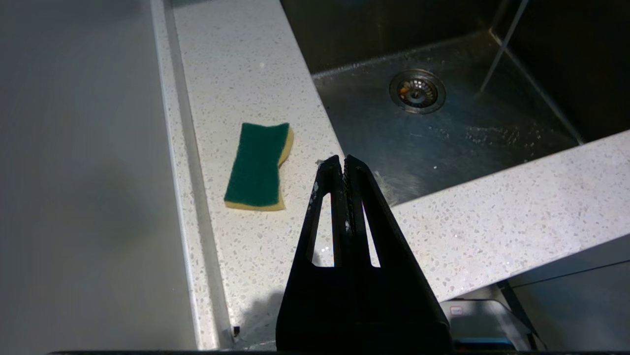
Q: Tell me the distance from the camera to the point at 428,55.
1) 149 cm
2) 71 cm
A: 2
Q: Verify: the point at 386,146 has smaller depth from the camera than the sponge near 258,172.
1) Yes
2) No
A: 2
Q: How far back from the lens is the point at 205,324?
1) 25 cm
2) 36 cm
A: 1
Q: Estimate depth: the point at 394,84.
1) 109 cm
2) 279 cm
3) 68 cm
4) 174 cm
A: 3
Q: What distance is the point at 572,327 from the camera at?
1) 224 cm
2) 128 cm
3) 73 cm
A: 3
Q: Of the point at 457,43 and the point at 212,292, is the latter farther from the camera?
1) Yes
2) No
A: 2
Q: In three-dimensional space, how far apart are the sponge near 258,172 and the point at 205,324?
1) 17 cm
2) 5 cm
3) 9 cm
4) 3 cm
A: 1
